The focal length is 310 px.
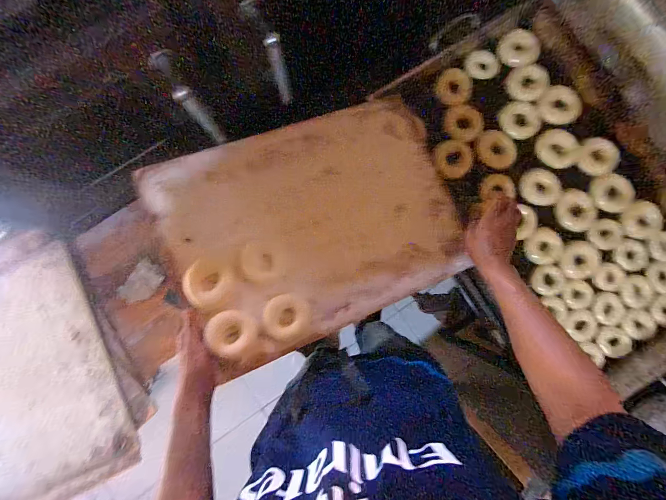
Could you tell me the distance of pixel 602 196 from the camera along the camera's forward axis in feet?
2.502

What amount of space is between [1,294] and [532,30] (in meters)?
1.521

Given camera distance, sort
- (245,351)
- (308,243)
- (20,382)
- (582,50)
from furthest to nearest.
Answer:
(20,382) > (582,50) > (308,243) > (245,351)

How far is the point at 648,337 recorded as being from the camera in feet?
2.427

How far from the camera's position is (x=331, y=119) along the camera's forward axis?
0.656 m

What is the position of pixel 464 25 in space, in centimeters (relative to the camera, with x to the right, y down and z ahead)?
(30.7, -52.4, 72.4)

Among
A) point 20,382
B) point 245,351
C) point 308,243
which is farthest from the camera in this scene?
point 20,382

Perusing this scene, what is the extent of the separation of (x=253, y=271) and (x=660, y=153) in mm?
1014

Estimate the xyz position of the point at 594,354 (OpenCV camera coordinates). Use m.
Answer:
(0.619, 0.248, 0.737)

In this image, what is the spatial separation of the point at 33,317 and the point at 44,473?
40.0 cm

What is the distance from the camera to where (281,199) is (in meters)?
0.636

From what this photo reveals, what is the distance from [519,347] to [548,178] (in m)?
0.507

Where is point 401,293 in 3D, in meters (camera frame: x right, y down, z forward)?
(0.135, 0.086, 0.612)

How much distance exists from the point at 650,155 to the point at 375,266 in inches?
30.61

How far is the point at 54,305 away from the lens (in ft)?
2.783

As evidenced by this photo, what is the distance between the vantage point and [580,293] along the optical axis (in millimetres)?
745

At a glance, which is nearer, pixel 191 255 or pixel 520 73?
pixel 191 255

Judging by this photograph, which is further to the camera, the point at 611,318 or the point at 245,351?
the point at 611,318

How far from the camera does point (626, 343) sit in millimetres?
738

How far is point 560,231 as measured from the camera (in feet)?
2.467

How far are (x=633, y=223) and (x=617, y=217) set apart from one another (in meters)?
0.041

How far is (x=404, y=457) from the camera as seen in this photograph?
0.325 meters

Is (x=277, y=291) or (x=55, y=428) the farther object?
(x=55, y=428)
